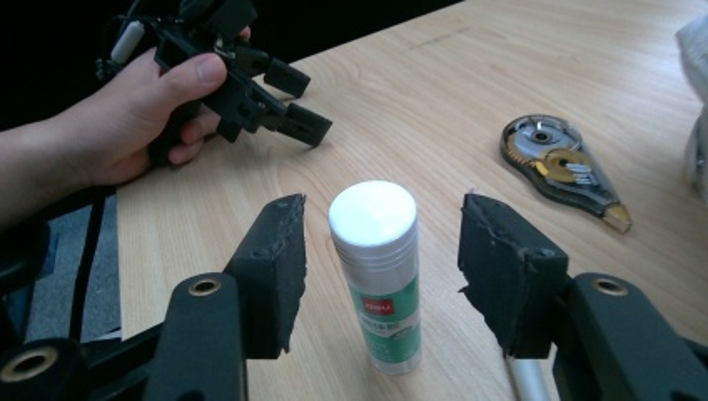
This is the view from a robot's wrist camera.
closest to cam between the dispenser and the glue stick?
the glue stick

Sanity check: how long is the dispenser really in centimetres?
9.9 centimeters

